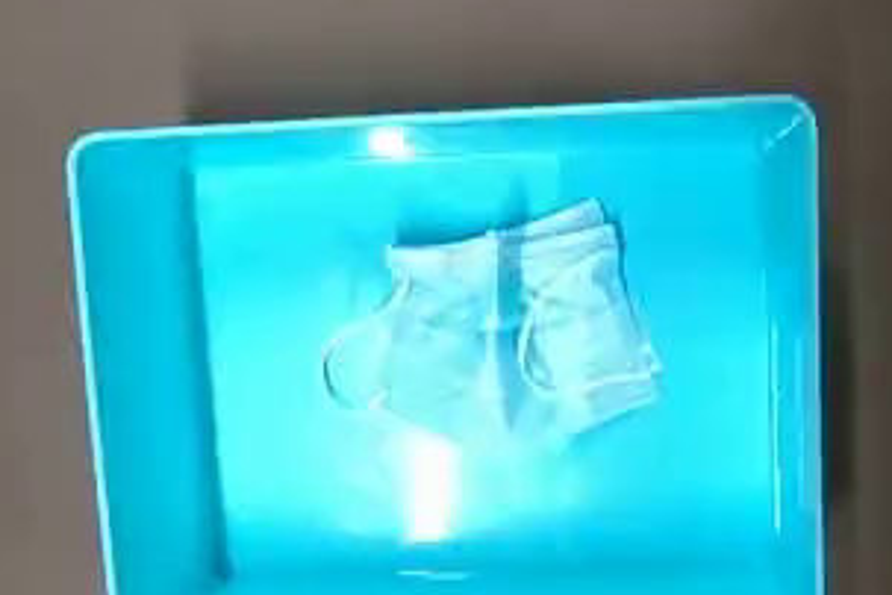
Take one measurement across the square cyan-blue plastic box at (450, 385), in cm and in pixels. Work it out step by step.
Actual size ≈ 32.1 cm
Opposite edges: (88, 394), (818, 376)
Apparent size = √((818 - 88)² + (394 - 376)²) = 730 px
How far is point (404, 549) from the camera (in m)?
0.593
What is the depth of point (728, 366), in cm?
57.2
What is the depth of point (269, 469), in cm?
59.3
